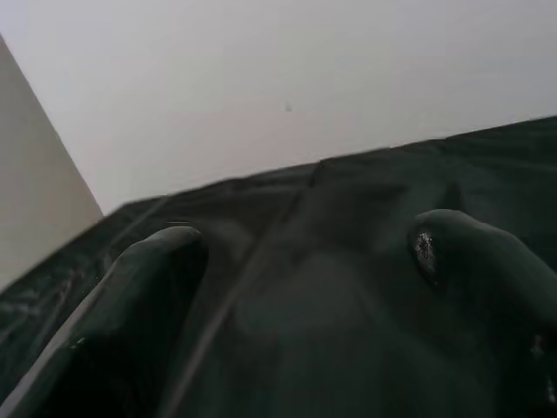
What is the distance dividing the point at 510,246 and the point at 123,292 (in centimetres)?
7.7

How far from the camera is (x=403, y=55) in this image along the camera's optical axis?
446mm

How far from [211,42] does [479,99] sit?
0.371 m

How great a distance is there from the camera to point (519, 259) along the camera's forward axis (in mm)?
68

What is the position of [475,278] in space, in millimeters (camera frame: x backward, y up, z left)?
(-72, -15, -41)

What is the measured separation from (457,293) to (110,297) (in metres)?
0.073

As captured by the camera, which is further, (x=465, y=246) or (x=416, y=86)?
(x=416, y=86)

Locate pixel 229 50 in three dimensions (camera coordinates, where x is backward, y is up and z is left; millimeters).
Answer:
(-502, 220, 70)

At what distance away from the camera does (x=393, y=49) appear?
44.6 centimetres

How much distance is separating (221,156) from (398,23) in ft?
1.021

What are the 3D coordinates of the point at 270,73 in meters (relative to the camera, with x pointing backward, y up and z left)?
(-0.503, 0.188, 0.012)

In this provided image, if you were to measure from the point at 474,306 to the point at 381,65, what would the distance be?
0.449m

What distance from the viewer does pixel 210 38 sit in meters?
0.501

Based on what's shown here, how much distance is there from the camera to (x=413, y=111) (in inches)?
18.54

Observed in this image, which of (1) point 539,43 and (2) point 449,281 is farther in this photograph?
(1) point 539,43

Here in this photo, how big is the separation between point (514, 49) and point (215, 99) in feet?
1.300

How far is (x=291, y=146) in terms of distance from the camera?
1.763 ft

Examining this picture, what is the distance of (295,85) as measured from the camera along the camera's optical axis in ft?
1.649

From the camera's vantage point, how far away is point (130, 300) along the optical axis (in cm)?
6.5

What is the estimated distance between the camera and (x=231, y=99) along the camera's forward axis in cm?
53.2
